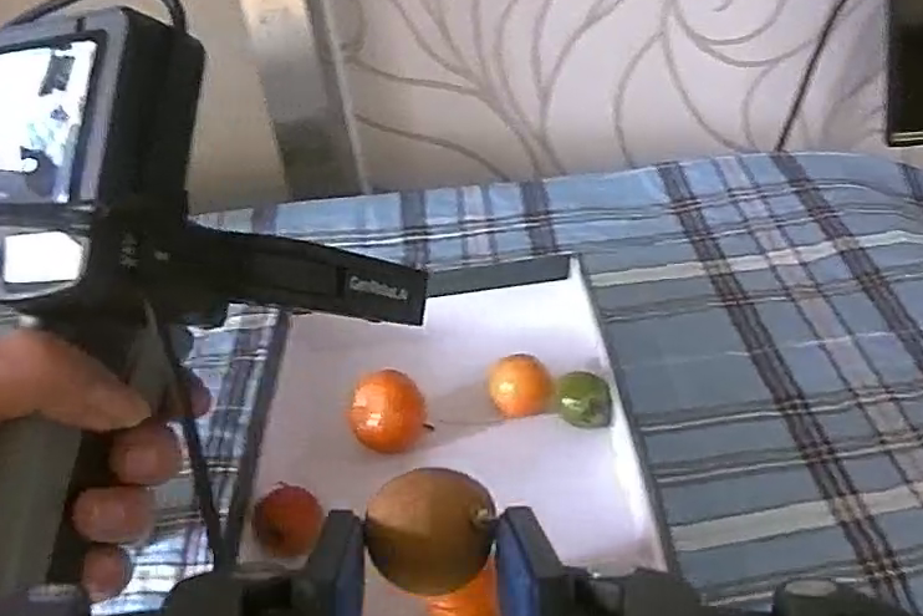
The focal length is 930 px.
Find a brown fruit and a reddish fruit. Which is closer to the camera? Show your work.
Brown fruit: pixel (432, 515), depth ≈ 13.2 cm
Reddish fruit: pixel (391, 413), depth ≈ 43.6 cm
Comparison: 13.2 < 43.6
Closer to the camera: brown fruit
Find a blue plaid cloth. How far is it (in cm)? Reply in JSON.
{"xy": [846, 397], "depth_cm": 42.9}
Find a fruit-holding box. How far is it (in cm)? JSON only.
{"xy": [584, 482], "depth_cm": 41.2}
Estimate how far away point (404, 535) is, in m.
0.13
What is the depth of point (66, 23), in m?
0.23
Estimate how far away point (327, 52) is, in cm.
72.7
